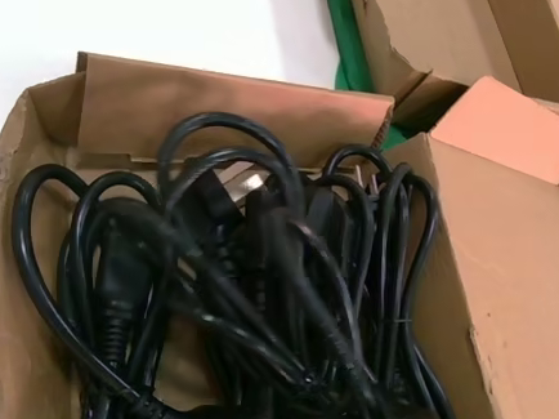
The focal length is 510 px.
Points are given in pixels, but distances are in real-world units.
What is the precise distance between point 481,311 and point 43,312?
219 millimetres

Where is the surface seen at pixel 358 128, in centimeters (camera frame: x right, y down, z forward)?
(4.7, -4.8, 30.2)

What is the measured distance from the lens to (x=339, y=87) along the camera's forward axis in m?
0.362

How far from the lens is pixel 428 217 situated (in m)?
0.287

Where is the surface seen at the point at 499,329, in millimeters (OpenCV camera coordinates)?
(124, 68, 281)

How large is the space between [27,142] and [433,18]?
1.170 feet

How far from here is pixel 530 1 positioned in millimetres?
451

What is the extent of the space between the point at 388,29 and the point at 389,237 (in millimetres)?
140

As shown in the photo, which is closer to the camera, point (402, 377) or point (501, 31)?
point (402, 377)

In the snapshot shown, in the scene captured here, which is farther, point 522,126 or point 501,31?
point 501,31

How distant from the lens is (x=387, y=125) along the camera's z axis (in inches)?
12.25

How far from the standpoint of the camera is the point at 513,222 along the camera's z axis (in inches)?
13.72

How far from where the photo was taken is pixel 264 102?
26.3 cm

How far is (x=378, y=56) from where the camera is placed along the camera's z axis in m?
0.339

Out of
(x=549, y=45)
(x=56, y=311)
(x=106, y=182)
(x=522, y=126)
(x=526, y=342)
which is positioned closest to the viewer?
(x=56, y=311)

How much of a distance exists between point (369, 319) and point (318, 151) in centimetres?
10.4

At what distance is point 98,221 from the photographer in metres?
0.226

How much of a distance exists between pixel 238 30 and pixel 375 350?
0.737 ft

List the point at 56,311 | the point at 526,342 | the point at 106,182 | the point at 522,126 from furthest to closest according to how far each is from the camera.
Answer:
the point at 522,126 → the point at 526,342 → the point at 106,182 → the point at 56,311

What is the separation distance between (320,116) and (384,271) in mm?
93

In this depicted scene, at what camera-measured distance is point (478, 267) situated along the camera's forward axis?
292 mm

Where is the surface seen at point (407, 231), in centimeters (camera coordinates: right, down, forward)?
(7.1, 1.2, 27.7)

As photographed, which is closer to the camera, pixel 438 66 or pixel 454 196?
pixel 454 196
